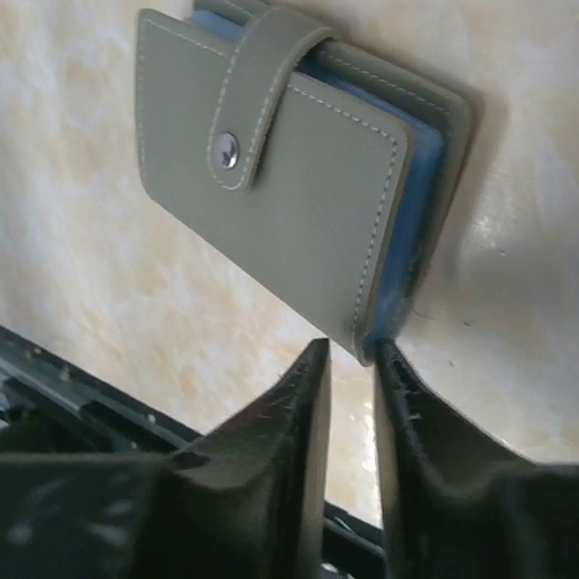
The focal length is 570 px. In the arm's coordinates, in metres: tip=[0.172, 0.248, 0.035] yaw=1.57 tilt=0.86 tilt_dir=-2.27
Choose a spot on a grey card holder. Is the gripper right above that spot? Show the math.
Grey card holder: pixel (276, 152)
Where the gripper would land: (354, 346)
Offset right in the image ≈ -0.024 m
Offset up in the image ≈ 0.049 m
Image right, in the arm's axes = (cos(yaw), sin(yaw)) = (cos(1.57), sin(1.57)) = (0.001, 1.000)
Image up, in the arm's axes = (-sin(yaw), cos(yaw)) = (-1.000, 0.001)
Move = offset right * image right + offset up * image up = -0.024 * (0.001, 1.000) + 0.049 * (-1.000, 0.001) = (-0.049, -0.024) m
Target = tip + move = (0.172, 0.248) + (-0.049, -0.024) = (0.123, 0.224) m
Distance to move = sqrt((-0.049)^2 + (-0.024)^2) = 0.055 m
Lined up (within 0.02 m)? 0.055 >= 0.02, so no
